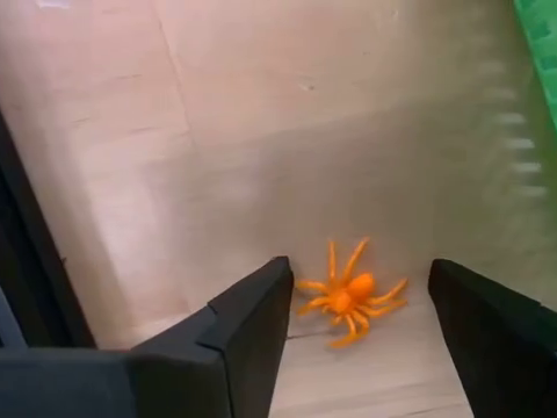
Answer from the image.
[request] Robot, how far are your fingertips from the black metal frame rail at (14, 221)? Round it.
[reply] About 10 centimeters.
[request] Distance, please: fingertips to the small orange plastic spider at (348, 295). Round it.
[reply] About 1 centimeter.
